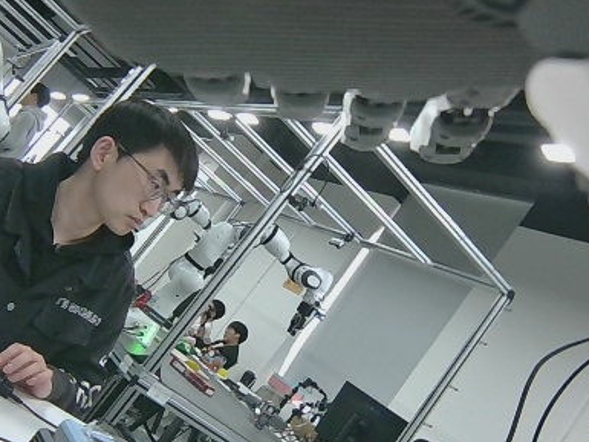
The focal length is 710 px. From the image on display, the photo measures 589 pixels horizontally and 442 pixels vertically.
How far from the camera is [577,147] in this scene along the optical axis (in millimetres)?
82

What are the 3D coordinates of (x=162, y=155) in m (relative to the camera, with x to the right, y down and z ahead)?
(-0.225, -0.112, 1.225)

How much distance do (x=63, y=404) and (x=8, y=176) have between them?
0.409 metres

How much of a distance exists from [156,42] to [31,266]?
1249 millimetres

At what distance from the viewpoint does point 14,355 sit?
1087 mm

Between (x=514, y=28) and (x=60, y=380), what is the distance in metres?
1.212

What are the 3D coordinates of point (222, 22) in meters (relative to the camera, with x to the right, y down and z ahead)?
(-0.009, -0.025, 0.091)

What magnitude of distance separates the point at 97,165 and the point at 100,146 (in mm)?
35

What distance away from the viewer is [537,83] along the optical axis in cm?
8.2

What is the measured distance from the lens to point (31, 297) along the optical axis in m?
1.260

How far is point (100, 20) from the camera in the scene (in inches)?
3.69

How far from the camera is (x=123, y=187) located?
1.226 m

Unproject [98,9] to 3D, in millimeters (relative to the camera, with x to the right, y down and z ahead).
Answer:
(-25, -27, 91)

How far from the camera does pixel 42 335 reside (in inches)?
50.31

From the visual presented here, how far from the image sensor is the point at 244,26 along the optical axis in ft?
0.300

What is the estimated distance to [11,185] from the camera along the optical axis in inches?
49.07
